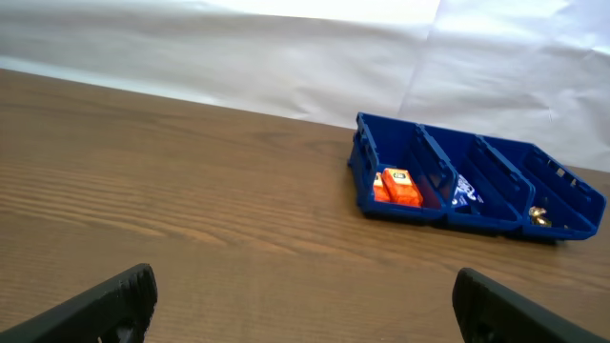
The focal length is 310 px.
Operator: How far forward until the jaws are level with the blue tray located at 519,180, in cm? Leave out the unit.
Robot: 28.0
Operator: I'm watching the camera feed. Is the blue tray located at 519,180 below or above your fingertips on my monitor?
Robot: above
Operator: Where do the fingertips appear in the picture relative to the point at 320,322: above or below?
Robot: above
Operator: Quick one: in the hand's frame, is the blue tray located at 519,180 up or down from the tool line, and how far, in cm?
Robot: down: 10.4
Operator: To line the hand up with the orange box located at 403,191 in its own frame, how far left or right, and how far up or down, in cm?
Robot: right: 11.9, down: 12.7
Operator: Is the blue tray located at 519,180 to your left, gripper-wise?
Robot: no
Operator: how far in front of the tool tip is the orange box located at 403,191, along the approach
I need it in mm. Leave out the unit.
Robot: 286
